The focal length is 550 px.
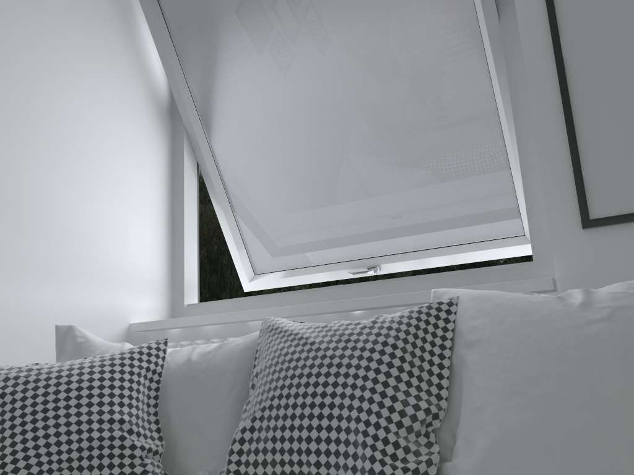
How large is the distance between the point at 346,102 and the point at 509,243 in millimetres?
775

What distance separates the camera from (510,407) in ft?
2.87

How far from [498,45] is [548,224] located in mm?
652

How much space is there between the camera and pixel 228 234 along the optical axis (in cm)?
242

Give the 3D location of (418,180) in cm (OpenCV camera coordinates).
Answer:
(37, -21, 201)

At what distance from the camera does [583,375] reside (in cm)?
84

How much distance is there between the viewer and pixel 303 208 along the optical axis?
225 centimetres

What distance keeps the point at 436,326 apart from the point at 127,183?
1408mm

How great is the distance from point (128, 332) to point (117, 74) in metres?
0.99

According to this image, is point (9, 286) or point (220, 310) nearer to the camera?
point (9, 286)

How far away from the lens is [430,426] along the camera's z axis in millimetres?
1008

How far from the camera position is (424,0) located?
1.79 m

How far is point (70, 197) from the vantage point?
184 cm

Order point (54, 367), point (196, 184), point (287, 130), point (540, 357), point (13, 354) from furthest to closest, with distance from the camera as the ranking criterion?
point (196, 184) → point (287, 130) → point (13, 354) → point (54, 367) → point (540, 357)

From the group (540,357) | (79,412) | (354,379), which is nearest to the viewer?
(540,357)

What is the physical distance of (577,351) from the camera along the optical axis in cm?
88

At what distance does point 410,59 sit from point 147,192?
1113 millimetres

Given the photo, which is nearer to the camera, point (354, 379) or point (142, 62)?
point (354, 379)

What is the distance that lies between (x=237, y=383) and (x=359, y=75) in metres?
1.19

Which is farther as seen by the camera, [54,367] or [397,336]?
[54,367]

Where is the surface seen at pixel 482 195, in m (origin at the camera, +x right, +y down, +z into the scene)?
(0.58, -0.15, 1.94)

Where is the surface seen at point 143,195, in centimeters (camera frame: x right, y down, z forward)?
(-68, -16, 214)

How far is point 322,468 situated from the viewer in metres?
0.99
